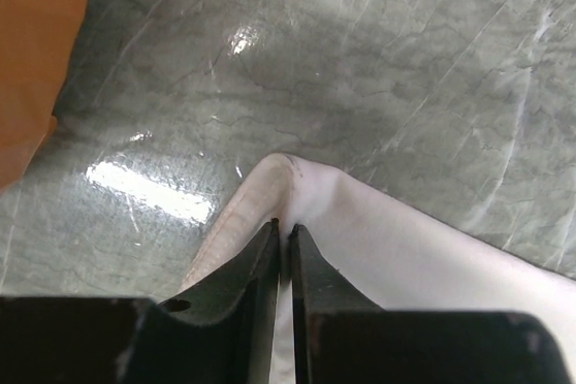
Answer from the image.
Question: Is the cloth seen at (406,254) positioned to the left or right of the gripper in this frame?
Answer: Right, no doubt.

